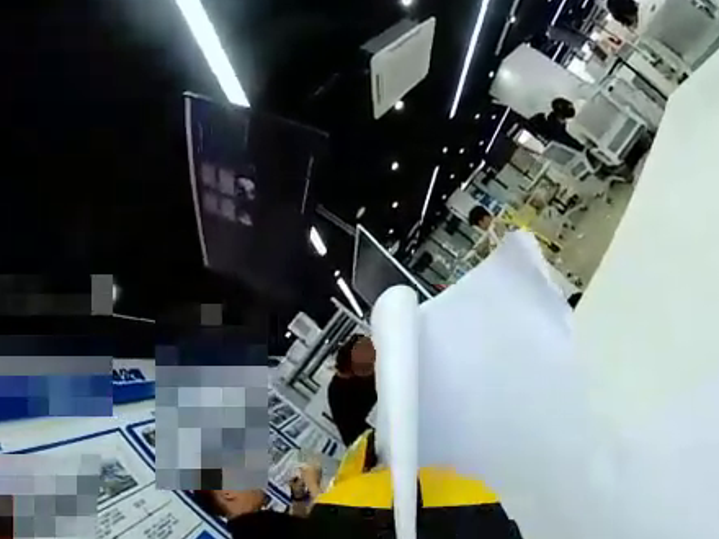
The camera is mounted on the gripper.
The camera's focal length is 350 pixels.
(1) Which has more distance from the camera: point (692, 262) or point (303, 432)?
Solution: That's point (303, 432).
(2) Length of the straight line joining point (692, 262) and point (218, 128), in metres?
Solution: I'd say 0.81 metres.
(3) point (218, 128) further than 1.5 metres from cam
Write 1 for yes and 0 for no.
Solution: 0
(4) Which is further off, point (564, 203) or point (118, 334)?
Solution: Point (564, 203) is further away.
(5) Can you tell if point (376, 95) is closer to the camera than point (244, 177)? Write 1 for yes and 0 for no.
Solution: 0
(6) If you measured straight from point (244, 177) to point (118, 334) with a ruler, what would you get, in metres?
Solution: Straight line: 2.52 metres.
